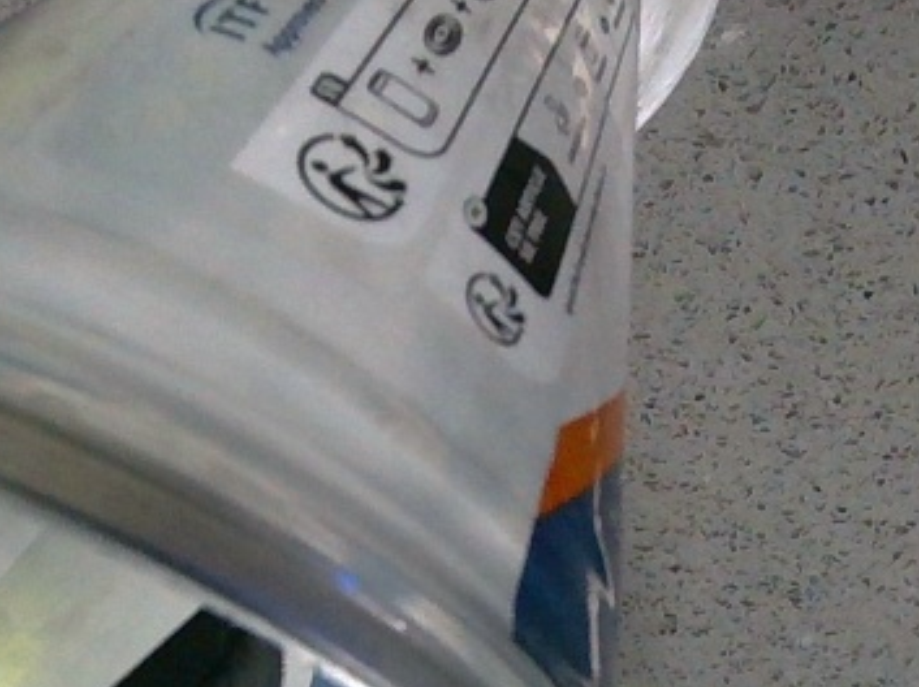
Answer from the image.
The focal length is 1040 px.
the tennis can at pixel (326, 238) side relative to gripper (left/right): left
